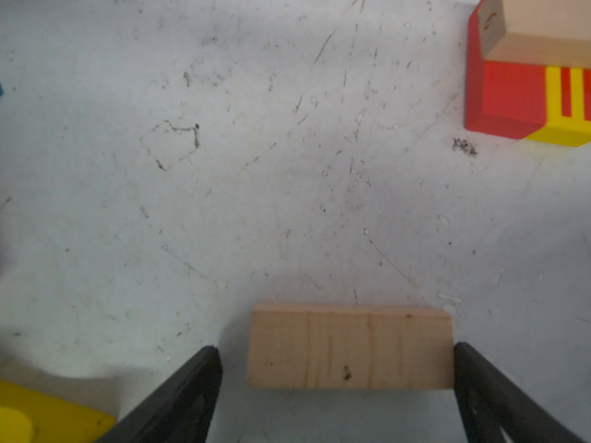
Q: How far past the fingertips, in the pointing direction, is the red block located at (505, 89)? No need to be exact.
A: The remaining forward travel before the fingers are even with the red block located at (505, 89) is 0.06m.
Q: Is the red block located at (505, 89) left or right of the gripper, and by how much? No need to be exact.
A: For the fingers to line up with the red block located at (505, 89), the hand should shift 0.08m to the right.
Q: How much up-down offset separates the red block located at (505, 89) from the TCP's approach line in the tool frame? No need to be exact.
A: In the gripper's frame, the red block located at (505, 89)'s up/down displacement from the approach line is 0.08m up.
